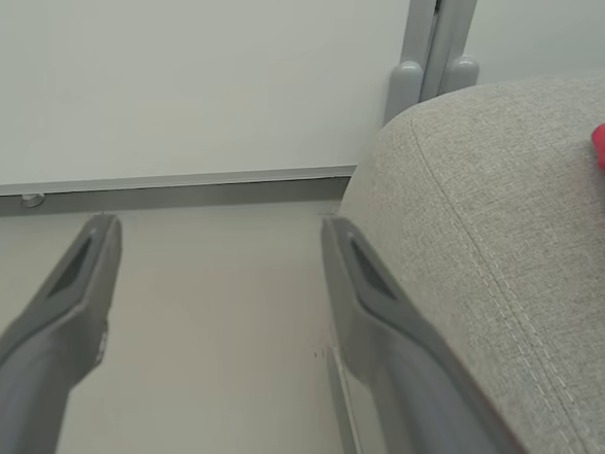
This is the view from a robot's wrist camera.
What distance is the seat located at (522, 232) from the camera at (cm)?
about 29.3 cm

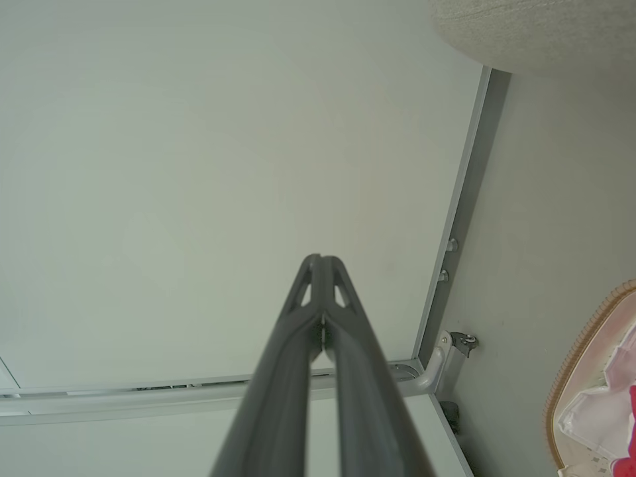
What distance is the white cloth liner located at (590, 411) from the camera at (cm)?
about 39.1 cm

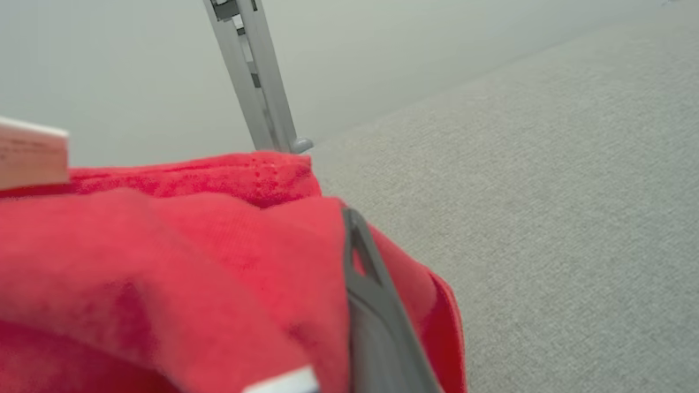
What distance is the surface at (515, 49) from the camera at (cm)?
about 73.3 cm

